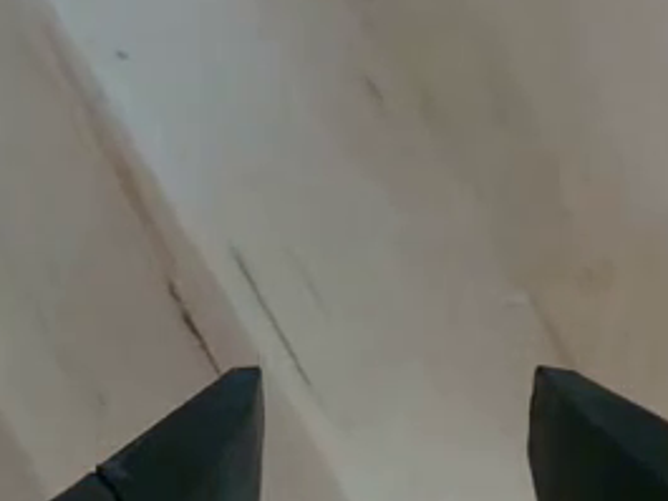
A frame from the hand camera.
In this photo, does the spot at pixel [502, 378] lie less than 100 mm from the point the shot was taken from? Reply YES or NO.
NO
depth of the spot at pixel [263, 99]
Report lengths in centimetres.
13.6 cm, roughly.
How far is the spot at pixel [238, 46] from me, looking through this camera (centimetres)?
It's roughly 13.5 cm from the lens.
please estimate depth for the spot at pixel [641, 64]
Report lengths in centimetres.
Depth: 13.7 cm.
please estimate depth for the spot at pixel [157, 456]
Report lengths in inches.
Roughly 3.0 in.
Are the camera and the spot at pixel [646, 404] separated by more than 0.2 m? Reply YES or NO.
NO
